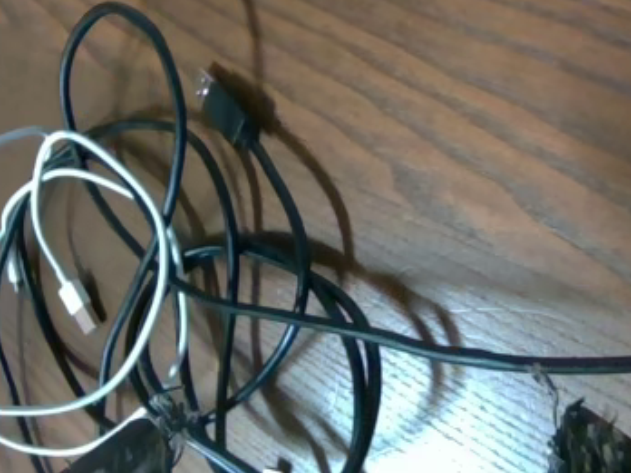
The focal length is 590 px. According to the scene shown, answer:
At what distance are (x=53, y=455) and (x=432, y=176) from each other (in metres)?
0.250

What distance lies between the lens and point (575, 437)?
0.083 meters

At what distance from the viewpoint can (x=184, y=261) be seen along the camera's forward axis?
0.840 ft

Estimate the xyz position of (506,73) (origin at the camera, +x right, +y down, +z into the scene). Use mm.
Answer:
(63, -54, 193)

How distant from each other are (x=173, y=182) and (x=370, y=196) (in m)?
0.078

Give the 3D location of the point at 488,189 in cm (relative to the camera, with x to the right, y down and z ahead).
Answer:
(5.9, -1.6, 19.6)

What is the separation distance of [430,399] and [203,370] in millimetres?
105

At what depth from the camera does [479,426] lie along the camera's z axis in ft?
0.652

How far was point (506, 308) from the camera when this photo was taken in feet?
0.636

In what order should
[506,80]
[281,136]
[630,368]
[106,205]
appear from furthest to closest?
[106,205], [281,136], [506,80], [630,368]

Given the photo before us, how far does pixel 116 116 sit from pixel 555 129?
0.199 meters

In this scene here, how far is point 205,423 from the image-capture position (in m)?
0.254

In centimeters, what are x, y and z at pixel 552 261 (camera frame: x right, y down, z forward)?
(7.7, 0.8, 18.6)

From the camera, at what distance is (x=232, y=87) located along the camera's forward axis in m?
0.250

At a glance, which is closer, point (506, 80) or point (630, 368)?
point (630, 368)

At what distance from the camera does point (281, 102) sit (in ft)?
0.780

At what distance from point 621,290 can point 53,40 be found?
286 mm

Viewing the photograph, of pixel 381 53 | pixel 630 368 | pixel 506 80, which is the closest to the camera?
pixel 630 368

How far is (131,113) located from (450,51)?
153mm

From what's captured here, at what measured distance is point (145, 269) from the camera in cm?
25.7

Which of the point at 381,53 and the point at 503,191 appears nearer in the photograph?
the point at 503,191

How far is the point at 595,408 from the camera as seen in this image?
0.590 ft
